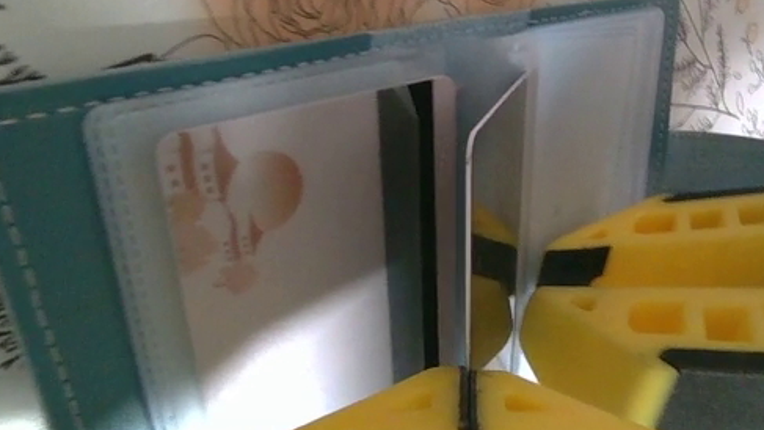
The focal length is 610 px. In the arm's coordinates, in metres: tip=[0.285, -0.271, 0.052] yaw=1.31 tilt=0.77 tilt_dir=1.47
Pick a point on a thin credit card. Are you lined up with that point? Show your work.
Thin credit card: at (468, 237)
Where the gripper would land if it went straight down: (359, 323)
Gap right in the image ≈ 0.023 m
Gap up in the image ≈ 0.011 m
Image right, in the arm's axes = (cos(yaw), sin(yaw)) = (cos(1.31), sin(1.31)) = (0.258, 0.966)
Image up, in the arm's axes = (-sin(yaw), cos(yaw)) = (-0.966, 0.258)
Move = gap right × image right + gap up × image up = 0.023 × (0.258, 0.966) + 0.011 × (-0.966, 0.258) = (-0.005, 0.025) m
Goal = tip + move = (0.285, -0.271) + (-0.005, 0.025) = (0.280, -0.246) m
Distance to move = √((-0.005)² + 0.025²) = 0.025 m
Lined up (within 0.02 m)? 0.025 ≥ 0.02, so no
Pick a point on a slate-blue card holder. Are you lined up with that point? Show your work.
Slate-blue card holder: at (44, 269)
Where the gripper would land if it went straight down: (359, 323)
Gap right in the image ≈ -0.045 m
Gap up in the image ≈ 0.029 m
Image right, in the arm's axes = (cos(yaw), sin(yaw)) = (cos(1.31), sin(1.31)) = (0.258, 0.966)
Image up, in the arm's axes = (-sin(yaw), cos(yaw)) = (-0.966, 0.258)
Move = gap right × image right + gap up × image up = -0.045 × (0.258, 0.966) + 0.029 × (-0.966, 0.258) = (-0.040, -0.036) m
Goal = tip + move = (0.285, -0.271) + (-0.040, -0.036) = (0.245, -0.307) m
Distance to move = √((-0.040)² + (-0.036)²) = 0.054 m
Lined up (within 0.02 m)? 0.054 ≥ 0.02, so no
